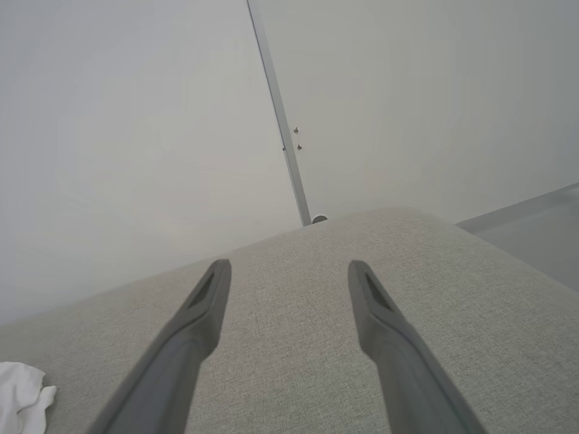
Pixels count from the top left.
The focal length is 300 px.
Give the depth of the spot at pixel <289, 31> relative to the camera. 60.7 cm
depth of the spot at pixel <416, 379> 6.5 cm
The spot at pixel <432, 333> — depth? 23.2 cm
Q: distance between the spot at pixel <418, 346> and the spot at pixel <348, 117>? 67.9 cm
